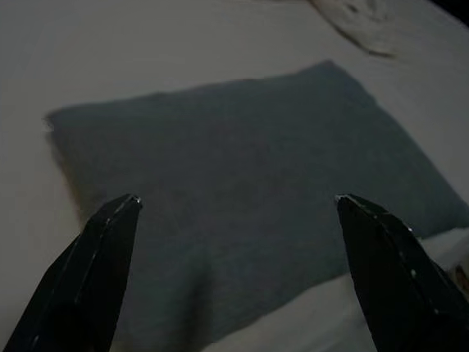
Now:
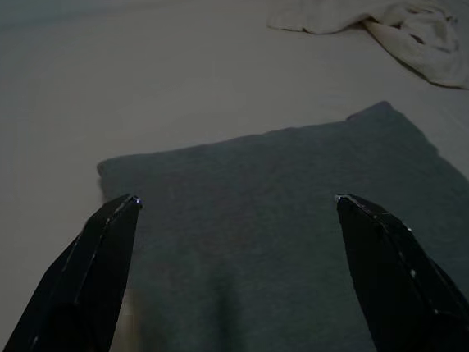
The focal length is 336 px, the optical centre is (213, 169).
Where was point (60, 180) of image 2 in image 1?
[2, 135]
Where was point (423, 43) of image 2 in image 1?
[357, 12]
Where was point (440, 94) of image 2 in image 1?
[372, 60]
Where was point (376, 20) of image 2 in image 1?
out of view
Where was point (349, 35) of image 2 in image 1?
[292, 2]
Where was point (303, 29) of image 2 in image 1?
out of view
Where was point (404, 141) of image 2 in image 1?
[349, 92]
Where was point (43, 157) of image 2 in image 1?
out of view
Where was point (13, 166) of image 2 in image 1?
out of view
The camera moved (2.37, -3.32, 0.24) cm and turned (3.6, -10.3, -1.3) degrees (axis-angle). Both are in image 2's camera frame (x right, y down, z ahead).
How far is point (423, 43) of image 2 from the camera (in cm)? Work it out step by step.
Match in image 1: (357, 12)
Lens distortion: small
Corrected for the turn = (357, 12) rotated by (-3.6, 10.3, 1.3) degrees = (434, 27)
Disparity in y = 27 - 43 = -16 px
Pixels from centre = 27 - 169 = -142 px
Depth = (focal length * move down - pixels from centre * move ahead) / disparity = (336 * (-3.32) - (-142) * 0.24) / (-16) = (-1115.52 - (-34.08)) / (-16) = -1081.44 / (-16) = 67.6 cm
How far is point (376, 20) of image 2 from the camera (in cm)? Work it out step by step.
Match in image 1: out of view, so can't triangulate
Depth by eye ~ 74.3 cm
